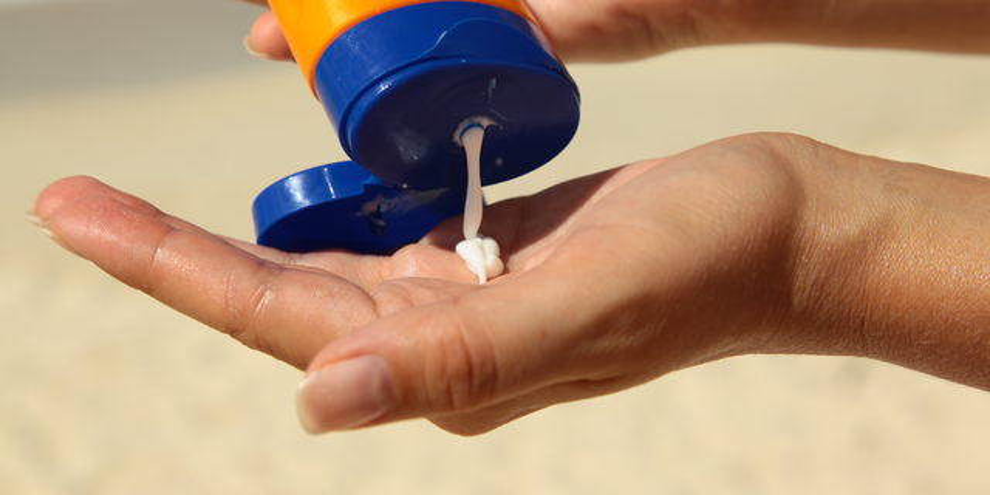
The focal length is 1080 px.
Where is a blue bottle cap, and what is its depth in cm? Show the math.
Pixel: (348, 211)
Edge pixels: (252, 212), (463, 209)
Size in the image = √((463 - 252)² + (212 - 209)²) = 211 px
Physical size ≈ 4.6 cm
Distance from the camera = focal length · physical size / size in the image = 1080 · 4.6 / 211 = 23.5 cm
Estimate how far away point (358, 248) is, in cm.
24.2
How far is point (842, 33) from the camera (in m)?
0.28
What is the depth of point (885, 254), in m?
0.20
